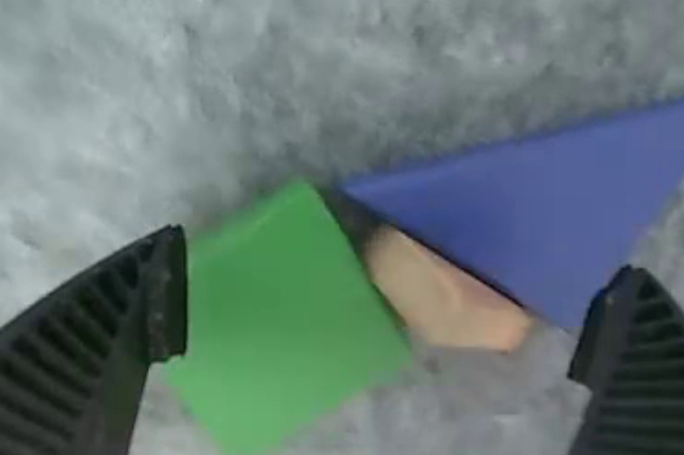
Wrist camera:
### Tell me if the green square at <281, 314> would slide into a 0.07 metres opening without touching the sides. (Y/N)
Y.

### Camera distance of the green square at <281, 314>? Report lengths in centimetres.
The camera is 13.3 centimetres from the green square at <281, 314>.

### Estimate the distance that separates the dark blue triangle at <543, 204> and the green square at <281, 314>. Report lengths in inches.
Somewhere around 1.9 inches.

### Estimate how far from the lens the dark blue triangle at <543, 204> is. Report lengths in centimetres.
It's about 13.7 centimetres away.

